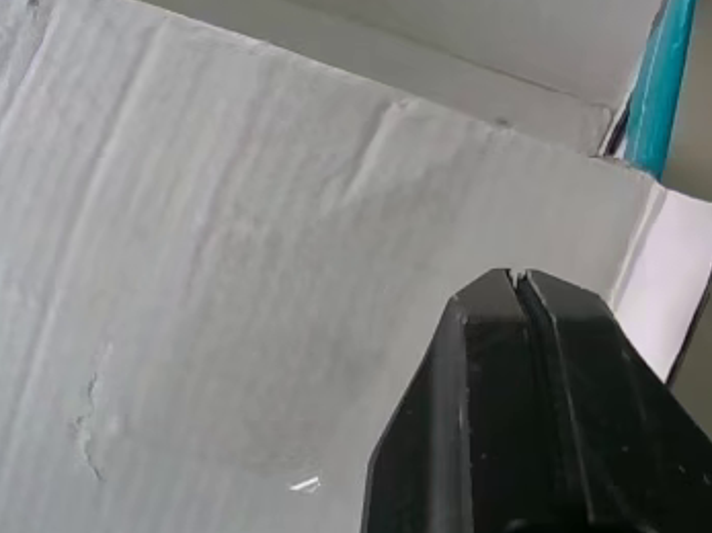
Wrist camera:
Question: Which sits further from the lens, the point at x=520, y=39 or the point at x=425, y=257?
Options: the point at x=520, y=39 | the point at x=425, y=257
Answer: the point at x=520, y=39

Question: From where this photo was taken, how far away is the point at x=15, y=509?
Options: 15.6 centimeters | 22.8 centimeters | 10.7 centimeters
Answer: 15.6 centimeters

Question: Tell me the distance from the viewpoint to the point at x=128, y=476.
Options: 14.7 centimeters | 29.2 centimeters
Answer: 14.7 centimeters

